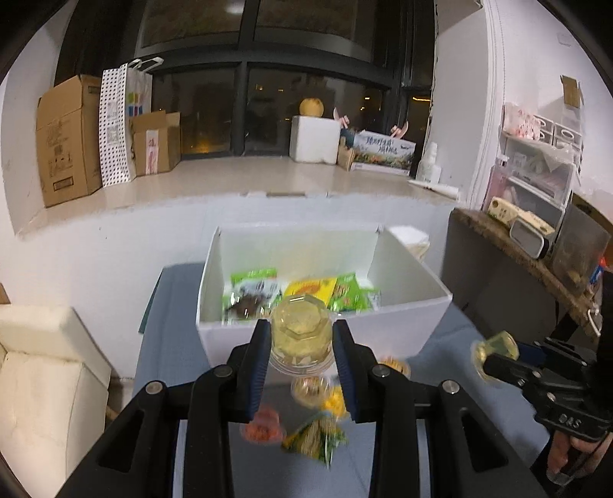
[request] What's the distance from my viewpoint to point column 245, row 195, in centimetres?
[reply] Approximately 46.3 cm
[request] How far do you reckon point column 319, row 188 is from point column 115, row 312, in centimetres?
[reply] Approximately 65.1 cm
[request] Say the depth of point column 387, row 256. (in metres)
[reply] Approximately 0.394 m
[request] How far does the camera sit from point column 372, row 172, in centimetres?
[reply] Approximately 81.3 cm
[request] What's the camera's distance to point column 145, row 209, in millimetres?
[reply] Approximately 403 mm
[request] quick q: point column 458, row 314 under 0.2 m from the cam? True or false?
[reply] False
